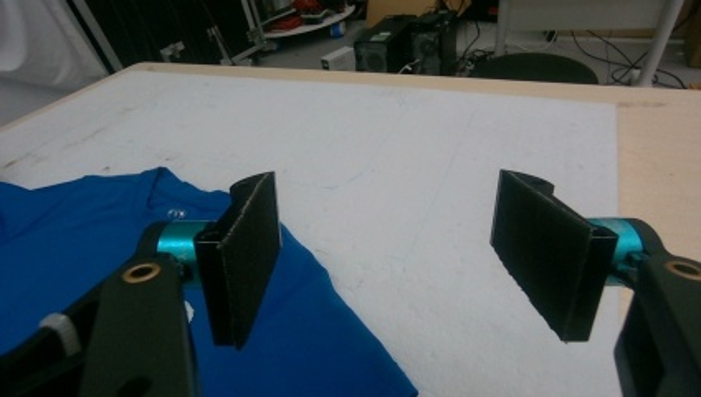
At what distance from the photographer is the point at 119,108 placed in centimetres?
55.4

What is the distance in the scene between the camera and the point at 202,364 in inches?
8.15

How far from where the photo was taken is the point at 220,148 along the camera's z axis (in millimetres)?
404

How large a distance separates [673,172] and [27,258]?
53.0cm

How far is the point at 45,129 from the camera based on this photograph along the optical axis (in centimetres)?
53.7

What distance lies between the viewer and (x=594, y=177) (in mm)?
276

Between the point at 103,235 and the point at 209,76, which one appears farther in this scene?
the point at 209,76

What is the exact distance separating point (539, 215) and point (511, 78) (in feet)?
3.151

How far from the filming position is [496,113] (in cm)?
36.6

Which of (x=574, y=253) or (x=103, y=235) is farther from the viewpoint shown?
(x=103, y=235)

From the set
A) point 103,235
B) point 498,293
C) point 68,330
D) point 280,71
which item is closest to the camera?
point 68,330

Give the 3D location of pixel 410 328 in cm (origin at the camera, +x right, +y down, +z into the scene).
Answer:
(3.5, 7.6, 20.8)

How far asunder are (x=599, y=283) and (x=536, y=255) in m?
0.016

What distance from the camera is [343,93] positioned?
461 mm

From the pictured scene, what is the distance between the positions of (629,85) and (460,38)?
2.856 ft

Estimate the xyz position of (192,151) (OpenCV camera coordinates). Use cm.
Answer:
(-18.0, -5.3, 41.0)

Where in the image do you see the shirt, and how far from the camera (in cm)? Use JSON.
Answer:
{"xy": [81, 224], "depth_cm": 33.4}

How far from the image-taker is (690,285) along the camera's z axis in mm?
60
